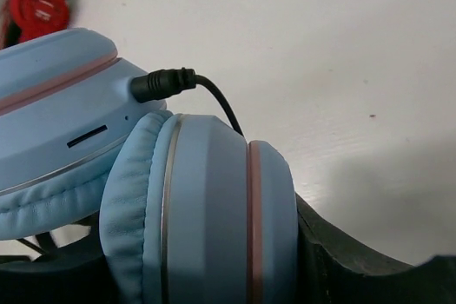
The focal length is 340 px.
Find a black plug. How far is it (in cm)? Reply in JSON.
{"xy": [161, 84], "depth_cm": 11.3}
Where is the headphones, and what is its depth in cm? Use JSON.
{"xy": [36, 10], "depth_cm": 54.4}
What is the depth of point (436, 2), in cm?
27.4
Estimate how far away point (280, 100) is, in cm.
33.4
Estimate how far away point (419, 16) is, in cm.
27.9
